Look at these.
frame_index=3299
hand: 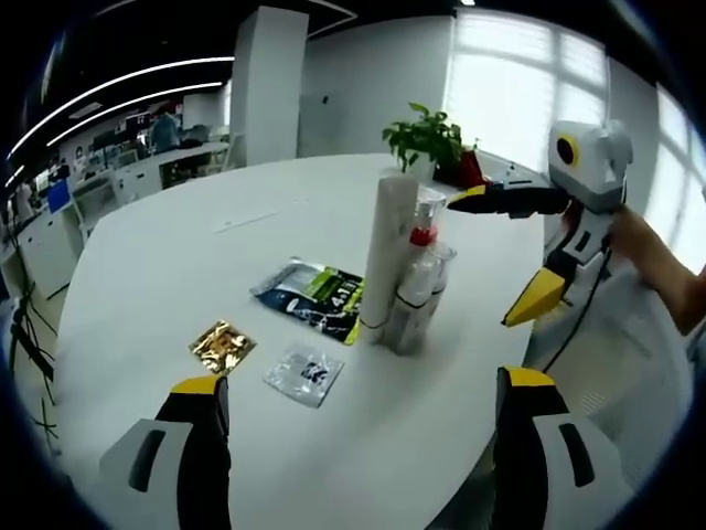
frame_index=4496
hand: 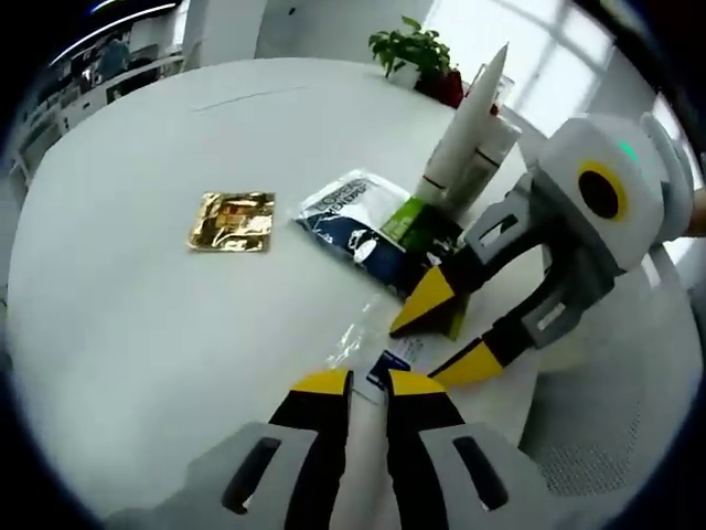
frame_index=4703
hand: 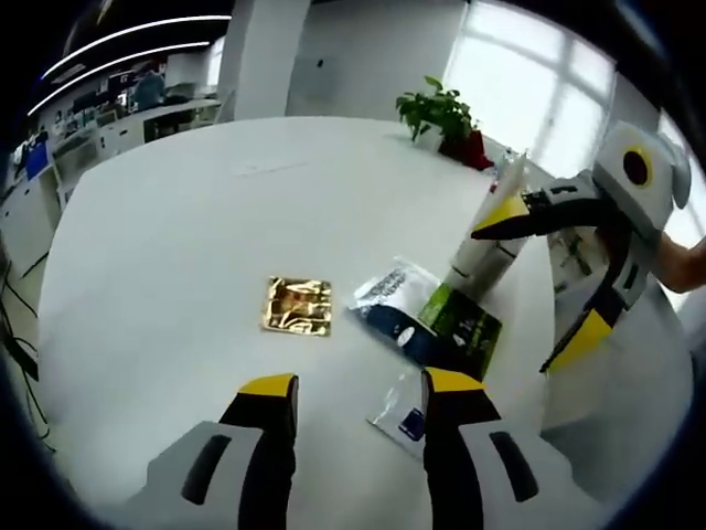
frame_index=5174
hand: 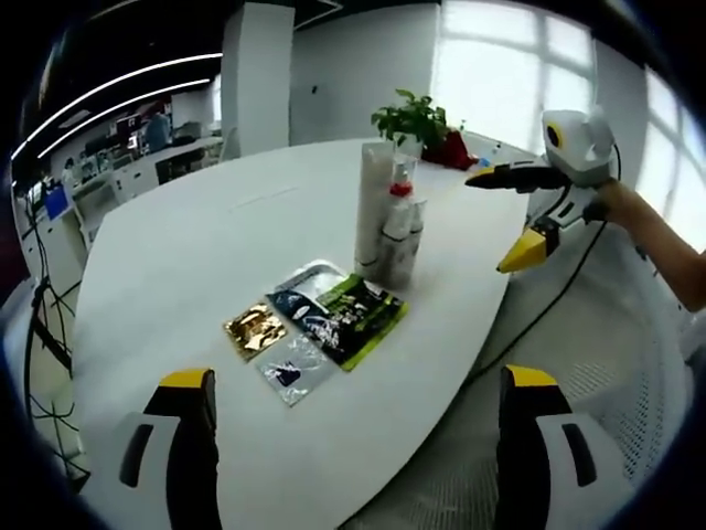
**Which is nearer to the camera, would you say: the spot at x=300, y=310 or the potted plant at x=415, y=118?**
The spot at x=300, y=310

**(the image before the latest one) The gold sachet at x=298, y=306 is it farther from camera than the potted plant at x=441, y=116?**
No

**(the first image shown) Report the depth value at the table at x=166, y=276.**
305 mm

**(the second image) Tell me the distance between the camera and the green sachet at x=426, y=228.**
207 mm

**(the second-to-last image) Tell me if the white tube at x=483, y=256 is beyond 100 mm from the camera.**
Yes

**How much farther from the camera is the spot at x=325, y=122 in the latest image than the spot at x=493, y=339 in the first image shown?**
2610 mm

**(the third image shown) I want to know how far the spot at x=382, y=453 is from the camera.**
128 mm

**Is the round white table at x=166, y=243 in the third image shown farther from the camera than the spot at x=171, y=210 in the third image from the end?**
Yes

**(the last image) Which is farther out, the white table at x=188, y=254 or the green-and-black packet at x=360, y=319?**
The white table

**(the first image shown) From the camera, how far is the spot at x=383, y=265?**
197 mm

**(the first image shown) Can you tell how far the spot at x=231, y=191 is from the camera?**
649 mm

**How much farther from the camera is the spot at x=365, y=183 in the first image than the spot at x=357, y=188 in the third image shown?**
371 mm

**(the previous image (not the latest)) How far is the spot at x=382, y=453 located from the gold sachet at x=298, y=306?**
146 mm

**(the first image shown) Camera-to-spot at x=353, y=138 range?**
2765 mm

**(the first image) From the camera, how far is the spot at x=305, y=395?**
201 mm

